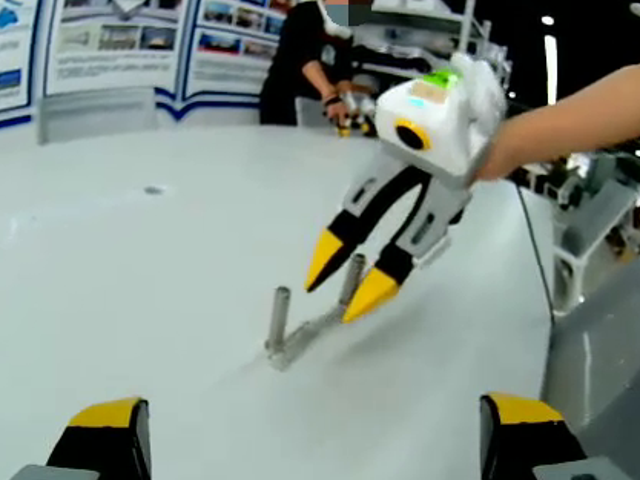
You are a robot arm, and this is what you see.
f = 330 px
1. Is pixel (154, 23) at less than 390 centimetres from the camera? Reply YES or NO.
YES
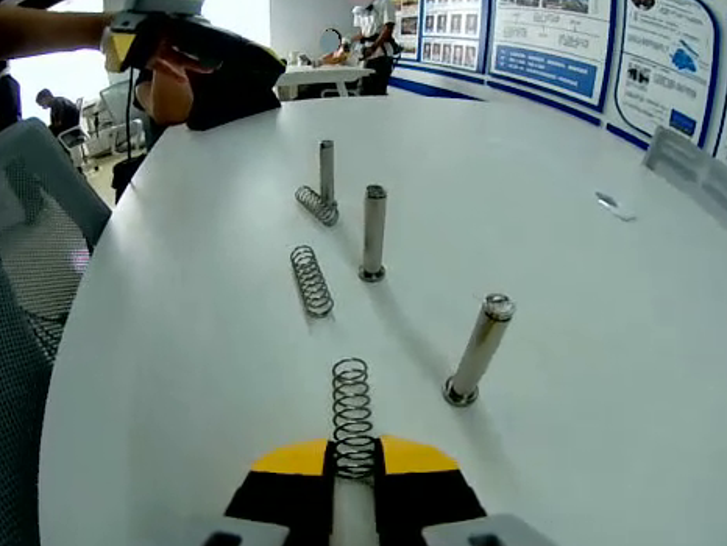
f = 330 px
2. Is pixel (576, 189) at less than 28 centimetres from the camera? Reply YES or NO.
NO
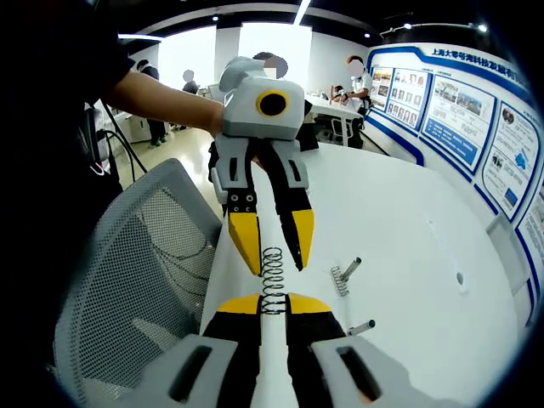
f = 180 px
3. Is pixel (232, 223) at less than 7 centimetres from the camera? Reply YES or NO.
NO
